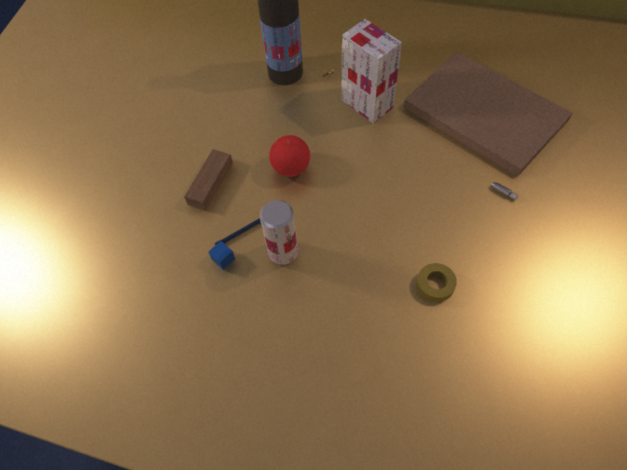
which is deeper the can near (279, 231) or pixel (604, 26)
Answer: Pixel (604, 26).
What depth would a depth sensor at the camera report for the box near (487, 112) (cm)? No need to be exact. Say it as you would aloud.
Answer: One hundred seven centimetres.
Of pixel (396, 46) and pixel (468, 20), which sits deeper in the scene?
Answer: Pixel (468, 20).
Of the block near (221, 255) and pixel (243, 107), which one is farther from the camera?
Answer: Pixel (243, 107).
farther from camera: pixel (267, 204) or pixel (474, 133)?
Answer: Pixel (474, 133).
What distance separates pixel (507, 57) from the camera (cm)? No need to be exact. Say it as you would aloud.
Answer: One hundred seventeen centimetres.
